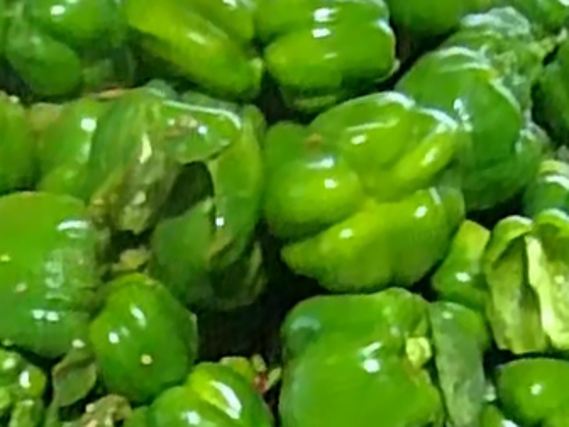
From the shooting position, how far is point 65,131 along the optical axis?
585 mm

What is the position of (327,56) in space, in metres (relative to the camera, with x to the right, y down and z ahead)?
(0.025, -0.089, 0.602)

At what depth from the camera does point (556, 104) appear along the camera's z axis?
2.425 feet

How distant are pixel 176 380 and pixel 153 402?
0.062 ft

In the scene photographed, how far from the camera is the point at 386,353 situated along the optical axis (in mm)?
516

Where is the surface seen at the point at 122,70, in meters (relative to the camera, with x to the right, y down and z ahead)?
(-0.098, -0.086, 0.647)

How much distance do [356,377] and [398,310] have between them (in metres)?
0.04

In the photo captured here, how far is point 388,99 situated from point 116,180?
14.7cm

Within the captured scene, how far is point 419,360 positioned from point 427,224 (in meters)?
0.07

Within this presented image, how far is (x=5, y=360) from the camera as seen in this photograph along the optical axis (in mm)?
529

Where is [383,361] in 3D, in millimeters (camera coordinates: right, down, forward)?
(50, 74, 515)

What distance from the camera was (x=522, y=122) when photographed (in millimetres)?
597

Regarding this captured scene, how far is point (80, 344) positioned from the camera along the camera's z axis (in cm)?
52.5

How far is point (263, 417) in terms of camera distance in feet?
1.84

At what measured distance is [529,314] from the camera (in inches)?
22.14

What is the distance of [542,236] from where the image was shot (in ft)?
1.80

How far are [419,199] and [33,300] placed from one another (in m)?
0.20

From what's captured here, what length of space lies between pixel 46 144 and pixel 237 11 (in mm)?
134
